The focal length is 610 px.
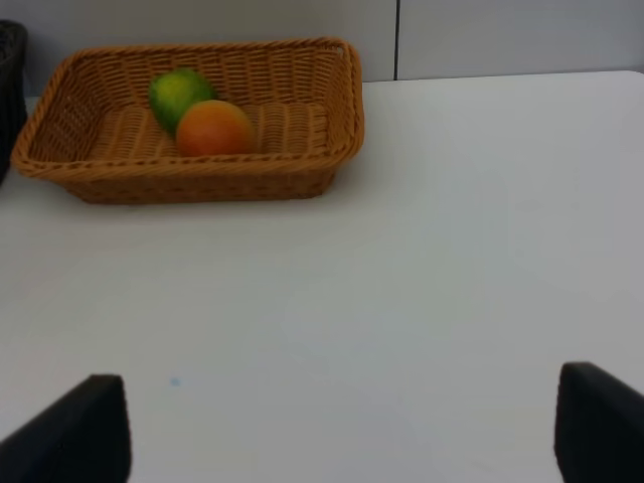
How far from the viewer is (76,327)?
46.6 centimetres

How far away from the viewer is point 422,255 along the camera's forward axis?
49.9cm

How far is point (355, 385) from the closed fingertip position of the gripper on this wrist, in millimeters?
310

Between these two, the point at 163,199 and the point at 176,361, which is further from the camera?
the point at 163,199

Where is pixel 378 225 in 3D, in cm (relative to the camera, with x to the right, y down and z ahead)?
(4.7, -1.5, 52.4)

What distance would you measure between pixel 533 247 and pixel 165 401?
1.009ft

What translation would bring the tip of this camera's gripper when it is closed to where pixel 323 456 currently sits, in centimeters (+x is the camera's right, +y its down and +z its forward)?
(-0.3, 10.5, 26.9)

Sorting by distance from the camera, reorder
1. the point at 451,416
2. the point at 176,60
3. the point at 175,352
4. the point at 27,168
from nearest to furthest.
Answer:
1. the point at 451,416
2. the point at 175,352
3. the point at 27,168
4. the point at 176,60

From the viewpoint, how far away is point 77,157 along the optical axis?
581mm

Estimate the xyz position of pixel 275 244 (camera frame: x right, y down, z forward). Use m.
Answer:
(-0.041, 0.001, 0.516)

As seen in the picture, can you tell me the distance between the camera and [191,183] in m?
0.52

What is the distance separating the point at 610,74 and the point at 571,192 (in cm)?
20.0

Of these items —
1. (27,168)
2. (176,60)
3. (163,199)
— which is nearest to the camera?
(27,168)

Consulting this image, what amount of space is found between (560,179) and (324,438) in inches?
12.56

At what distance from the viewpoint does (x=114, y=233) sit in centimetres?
53.1

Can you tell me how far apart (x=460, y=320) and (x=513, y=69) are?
337 millimetres

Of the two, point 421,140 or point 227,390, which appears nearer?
point 227,390

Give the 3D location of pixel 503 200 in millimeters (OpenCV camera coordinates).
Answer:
(156, -37, 537)

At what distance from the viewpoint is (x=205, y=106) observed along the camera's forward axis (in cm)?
53.0

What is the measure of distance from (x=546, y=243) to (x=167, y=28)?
42.8cm

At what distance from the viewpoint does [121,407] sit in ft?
0.38

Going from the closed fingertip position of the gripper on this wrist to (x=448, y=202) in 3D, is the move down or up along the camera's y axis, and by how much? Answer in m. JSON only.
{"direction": "up", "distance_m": 0.065}

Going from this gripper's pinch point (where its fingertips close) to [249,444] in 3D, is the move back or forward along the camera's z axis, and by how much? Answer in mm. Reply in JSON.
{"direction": "forward", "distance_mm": 277}

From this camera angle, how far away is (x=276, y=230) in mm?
526

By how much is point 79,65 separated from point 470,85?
40.1cm

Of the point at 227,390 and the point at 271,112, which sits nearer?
the point at 227,390

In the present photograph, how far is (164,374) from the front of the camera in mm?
435
